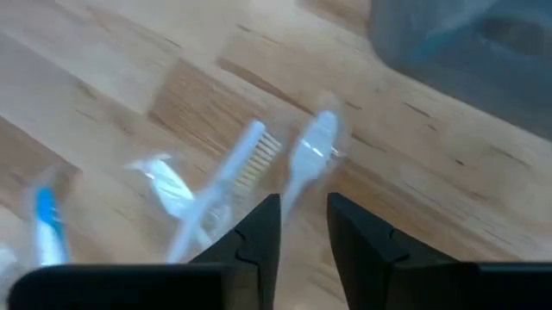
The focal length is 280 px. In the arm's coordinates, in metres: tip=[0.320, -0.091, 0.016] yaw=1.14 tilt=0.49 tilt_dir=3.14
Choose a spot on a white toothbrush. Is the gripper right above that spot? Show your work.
White toothbrush: pixel (306, 159)
Spot straight below the gripper: (315, 197)
Offset right in the image ≈ -0.004 m
Offset up in the image ≈ 0.018 m
Image right, in the arm's axes = (cos(yaw), sin(yaw)) = (cos(1.14), sin(1.14)) = (0.418, 0.909)
Image up, in the arm's axes = (-sin(yaw), cos(yaw)) = (-0.909, 0.418)
Move = offset right * image right + offset up * image up = -0.004 * (0.418, 0.909) + 0.018 * (-0.909, 0.418) = (-0.018, 0.004) m
Target = tip + move = (0.320, -0.091) + (-0.018, 0.004) = (0.302, -0.087) m
Length of the move = sqrt((-0.018)^2 + 0.004^2) = 0.018 m
Lined up (within 0.02 m)? 0.018 < 0.02, so yes
